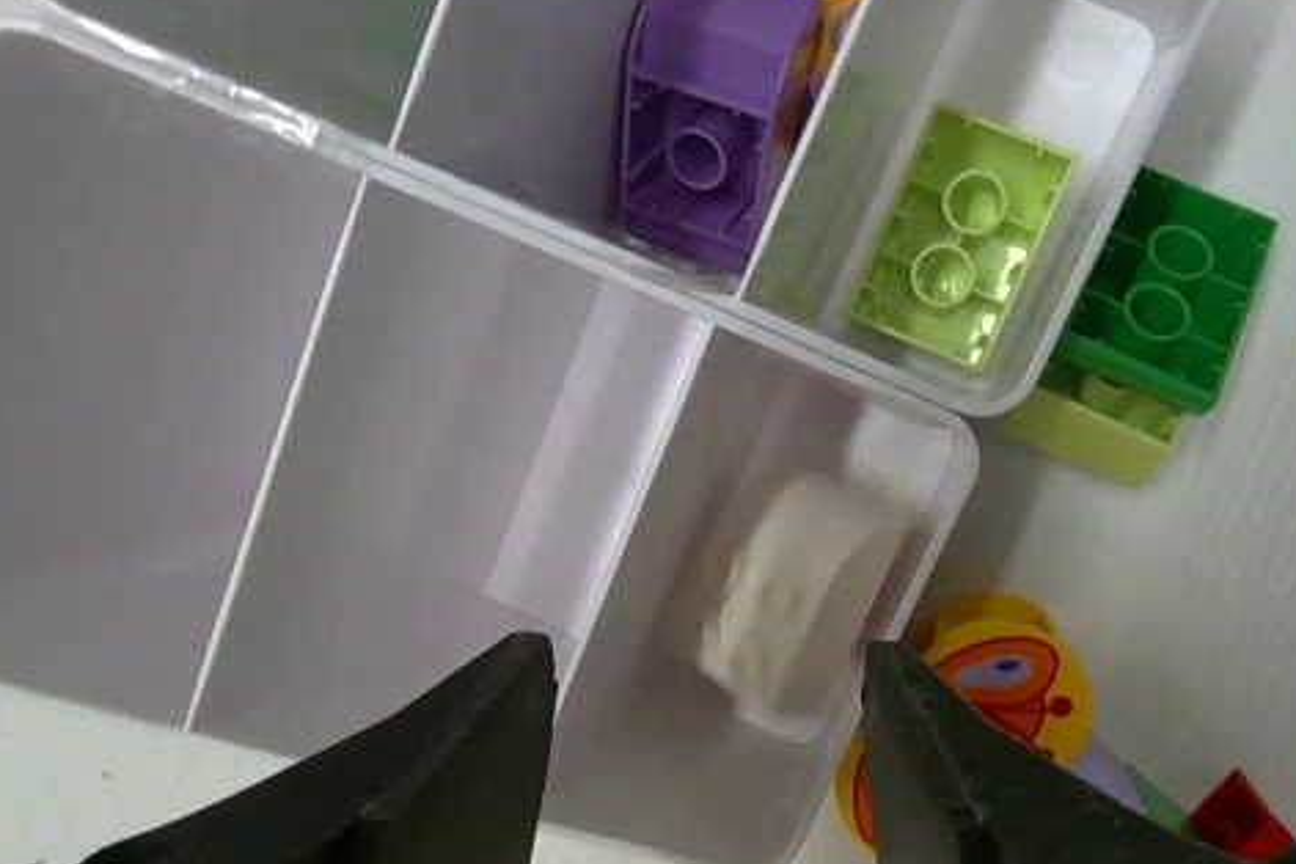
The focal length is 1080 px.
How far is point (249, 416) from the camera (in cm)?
21.6
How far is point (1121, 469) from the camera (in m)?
0.224
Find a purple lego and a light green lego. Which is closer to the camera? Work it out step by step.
Purple lego: pixel (722, 39), depth: about 20.3 cm
Light green lego: pixel (978, 196), depth: about 22.6 cm
Comparison: 20.3 < 22.6
Answer: purple lego
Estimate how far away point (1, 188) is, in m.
0.150
